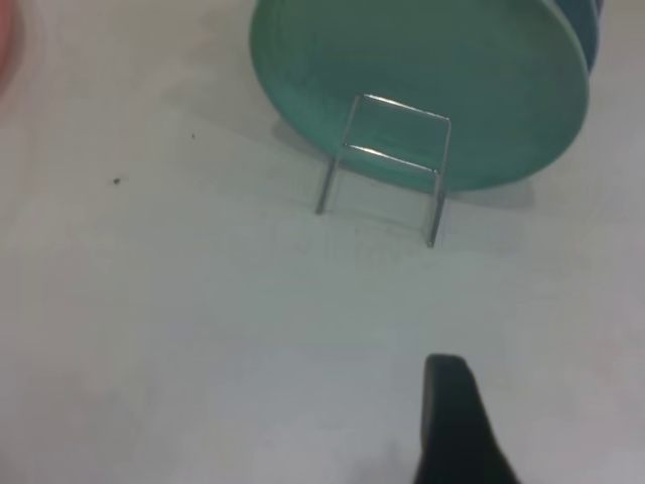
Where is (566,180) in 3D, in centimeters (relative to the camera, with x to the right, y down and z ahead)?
(18.5, -4.9, 45.9)

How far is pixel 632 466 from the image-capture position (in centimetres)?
39.1

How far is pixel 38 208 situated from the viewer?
452 mm

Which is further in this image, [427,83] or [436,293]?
[436,293]

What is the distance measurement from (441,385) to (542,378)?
0.330 m

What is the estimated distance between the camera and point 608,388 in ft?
1.337

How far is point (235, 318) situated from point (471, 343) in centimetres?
16.2

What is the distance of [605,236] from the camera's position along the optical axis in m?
0.444

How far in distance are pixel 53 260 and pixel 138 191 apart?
7.7 cm

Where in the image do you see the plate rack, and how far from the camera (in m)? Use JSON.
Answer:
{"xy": [393, 158], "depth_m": 0.444}

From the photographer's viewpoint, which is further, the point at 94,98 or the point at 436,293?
the point at 94,98

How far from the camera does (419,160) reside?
44.0 centimetres

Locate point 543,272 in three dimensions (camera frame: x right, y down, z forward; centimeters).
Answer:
(16.0, 1.8, 43.5)

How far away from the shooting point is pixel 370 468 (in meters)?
0.391

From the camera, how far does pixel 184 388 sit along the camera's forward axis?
40.8 cm

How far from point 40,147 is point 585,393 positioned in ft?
1.399

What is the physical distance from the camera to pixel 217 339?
419 millimetres

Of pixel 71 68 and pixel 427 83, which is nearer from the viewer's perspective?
pixel 427 83
